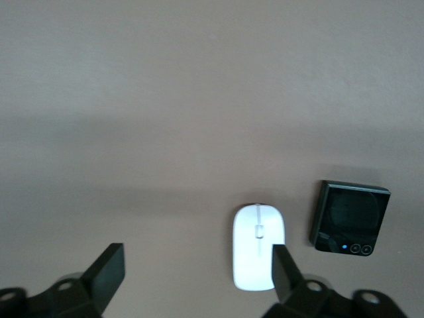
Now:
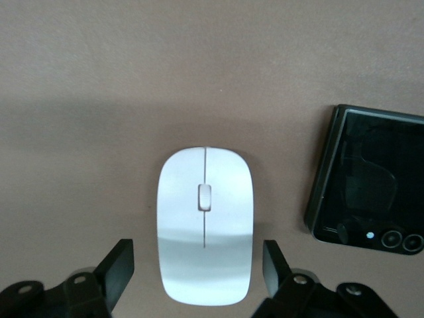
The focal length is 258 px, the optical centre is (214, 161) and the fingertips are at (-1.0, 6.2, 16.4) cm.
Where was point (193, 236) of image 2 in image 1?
[252, 251]
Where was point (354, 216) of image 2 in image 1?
[335, 236]
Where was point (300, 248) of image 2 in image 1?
[307, 255]
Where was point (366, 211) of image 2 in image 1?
[342, 232]
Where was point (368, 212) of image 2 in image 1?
[342, 234]
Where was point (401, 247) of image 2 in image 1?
[360, 252]
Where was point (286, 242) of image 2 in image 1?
[299, 252]
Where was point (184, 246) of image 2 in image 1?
[248, 257]
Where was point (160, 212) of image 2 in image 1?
[235, 239]
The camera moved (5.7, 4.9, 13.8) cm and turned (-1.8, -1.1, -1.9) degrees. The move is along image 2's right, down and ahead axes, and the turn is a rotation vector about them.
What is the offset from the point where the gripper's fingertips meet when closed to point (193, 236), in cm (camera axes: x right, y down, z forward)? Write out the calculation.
In image 1: (252, 251)
Lens distortion: small
With the camera's turn undone = (252, 251) rotated by (1.8, 1.1, 1.9) degrees = (254, 244)
Parallax in x = 254 - 193 = 61 px
Pixels from centre = 254 - 214 = 40 px
Depth = (focal length * move right - pixels from centre * move ahead) / parallax = (258 * 5.7 - 40 * 13.8) / 61 = (1470.6 - 552) / 61 = 918.6 / 61 = 15.1 cm
Right of the camera = (x - centre x) * depth / focal length = (193 - 214) * 15.1 / 258 = -1.2 cm
Down from the camera = (y - centre y) * depth / focal length = (236 - 161) * 15.1 / 258 = 4.4 cm
Offset = (right, down, depth) - fingertips = (-1.2, 4.4, 15.1) - (-1.0, 6.2, 16.4) = (-0.2, -1.8, -1.3) cm
Between the fingers? no
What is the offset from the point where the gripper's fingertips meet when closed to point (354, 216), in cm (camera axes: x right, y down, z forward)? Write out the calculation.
In image 1: (335, 236)
Lens distortion: small
With the camera's turn undone = (335, 236) rotated by (1.8, 1.1, 1.9) degrees = (338, 232)
Parallax in x = 338 - 354 = -16 px
Pixels from centre = 338 - 214 = 124 px
Depth = (focal length * move right - pixels from centre * move ahead) / parallax = (258 * 5.7 - 124 * 13.8) / (-16) = (1470.6 - 1711.2) / (-16) = -240.6 / (-16) = 15.0 cm
Right of the camera = (x - centre x) * depth / focal length = (354 - 214) * 15.0 / 258 = 8.1 cm
Down from the camera = (y - centre y) * depth / focal length = (216 - 161) * 15.0 / 258 = 3.2 cm
Offset = (right, down, depth) - fingertips = (8.1, 3.2, 15.0) - (-1.0, 6.2, 16.4) = (9.1, -3.0, -1.4) cm
Between the fingers? no
